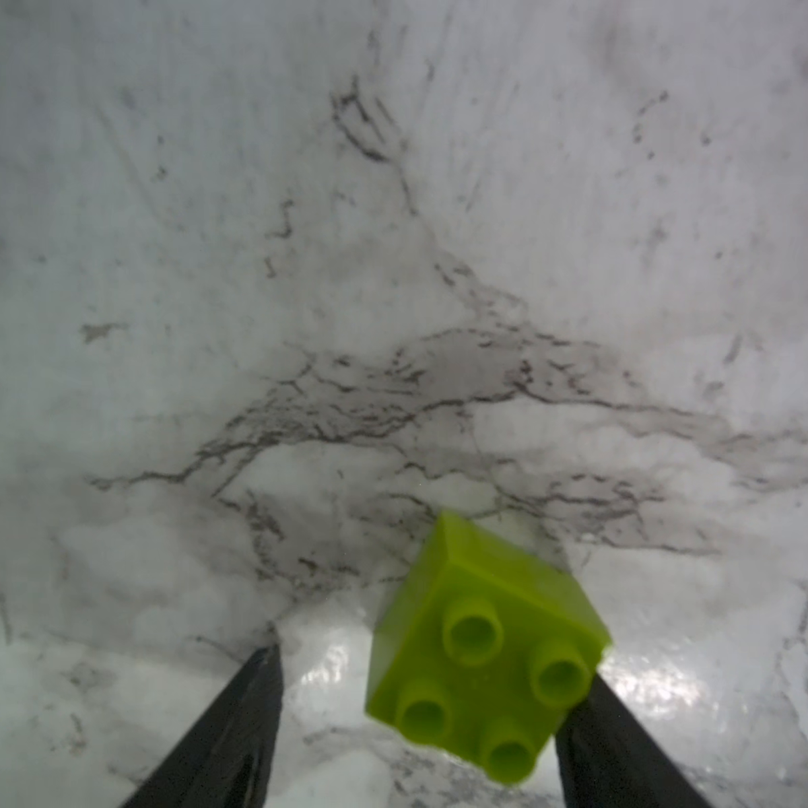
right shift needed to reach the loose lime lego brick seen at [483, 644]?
yes
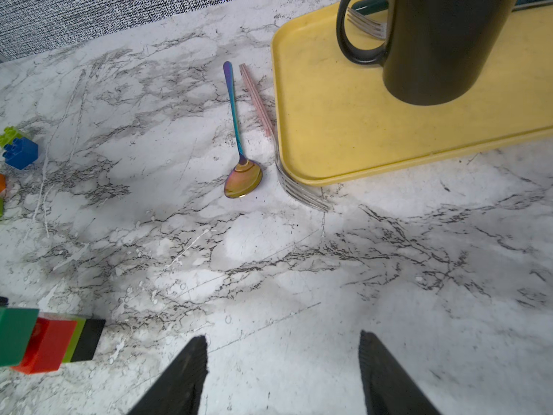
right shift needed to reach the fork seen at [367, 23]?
yes
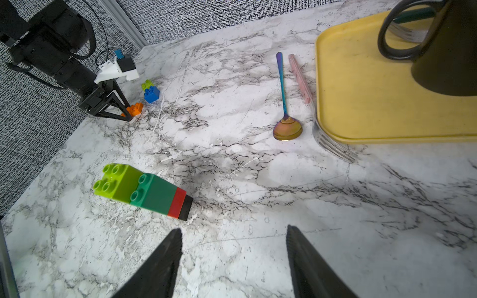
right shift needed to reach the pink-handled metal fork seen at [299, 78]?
yes
